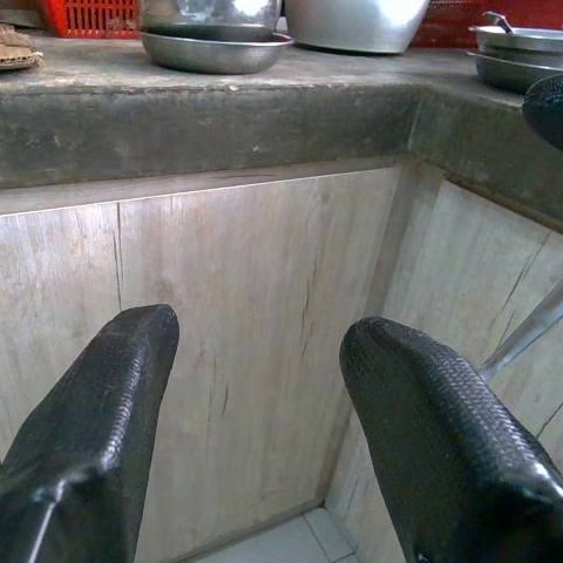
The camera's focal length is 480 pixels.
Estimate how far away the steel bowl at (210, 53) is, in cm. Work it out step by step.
True size ≈ 12.6 cm
Endpoints: (148, 53), (280, 54)
Size in the image = √((280 − 148)² + (54 − 53)²) = 132 px
Depth = focal length × true size / size in the image = 480 × 12.6 / 132 = 45.8 cm
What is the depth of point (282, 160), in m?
0.465
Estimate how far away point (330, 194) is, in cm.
51.1
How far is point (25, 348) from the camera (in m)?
0.455
